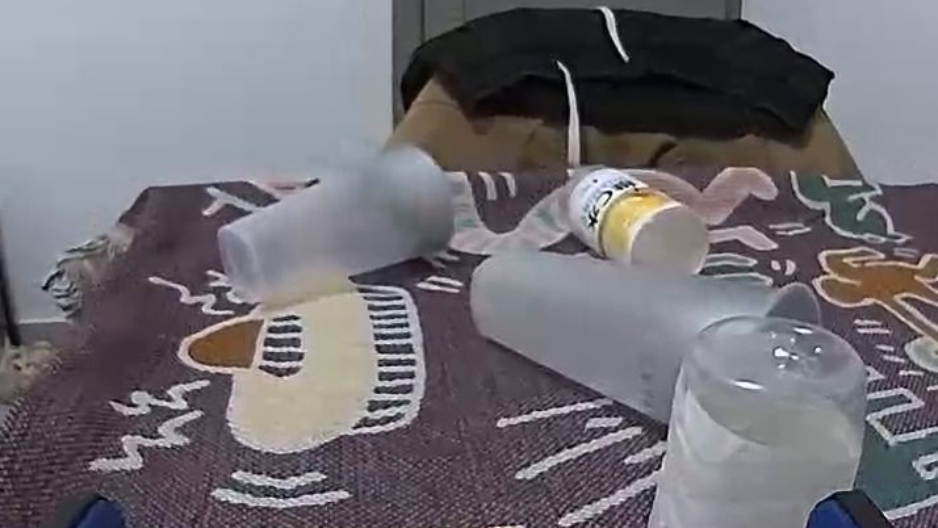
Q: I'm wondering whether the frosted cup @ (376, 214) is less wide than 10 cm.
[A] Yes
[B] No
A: A
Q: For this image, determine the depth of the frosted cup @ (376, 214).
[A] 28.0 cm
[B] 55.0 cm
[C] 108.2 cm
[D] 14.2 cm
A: B
